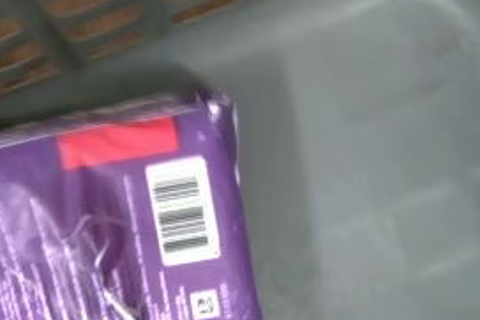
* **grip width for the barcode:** 19 millimeters.
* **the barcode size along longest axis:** 32 millimeters.
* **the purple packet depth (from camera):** 182 millimeters.
